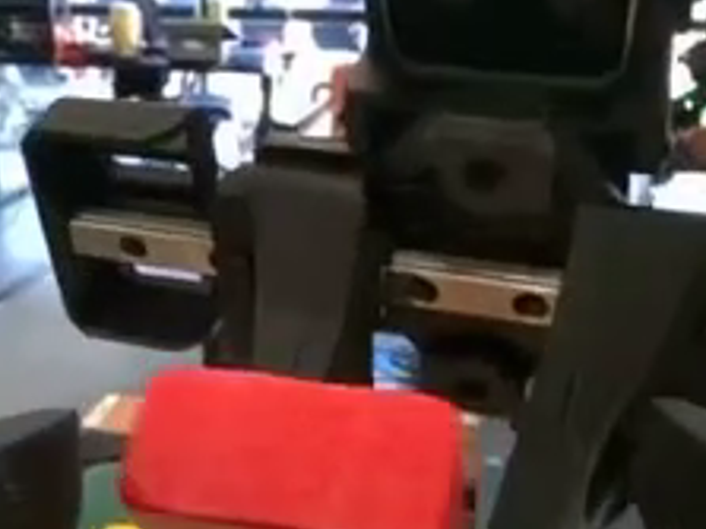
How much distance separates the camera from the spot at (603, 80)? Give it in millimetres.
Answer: Somewhere near 184 millimetres.
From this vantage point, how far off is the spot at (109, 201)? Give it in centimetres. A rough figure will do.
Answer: 21 centimetres from the camera.
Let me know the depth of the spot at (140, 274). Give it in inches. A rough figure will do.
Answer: Roughly 9 inches.
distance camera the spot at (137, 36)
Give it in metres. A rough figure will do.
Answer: The camera is 4.69 metres from the spot at (137, 36).
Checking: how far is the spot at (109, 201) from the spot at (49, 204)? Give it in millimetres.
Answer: About 12 millimetres.
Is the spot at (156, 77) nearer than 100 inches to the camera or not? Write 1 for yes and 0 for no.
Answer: 0
